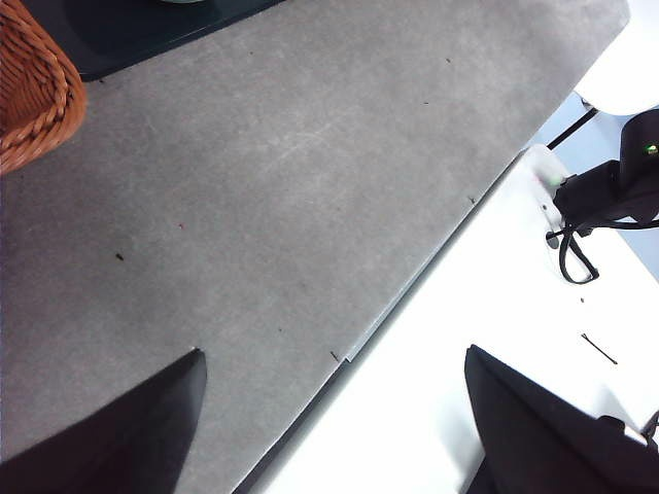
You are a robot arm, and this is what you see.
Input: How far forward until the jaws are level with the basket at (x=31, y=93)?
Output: 0.155 metres
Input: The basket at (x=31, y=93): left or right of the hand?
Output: Left
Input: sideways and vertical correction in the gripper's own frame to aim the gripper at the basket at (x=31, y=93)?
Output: Left by 0.162 metres; up by 0.061 metres
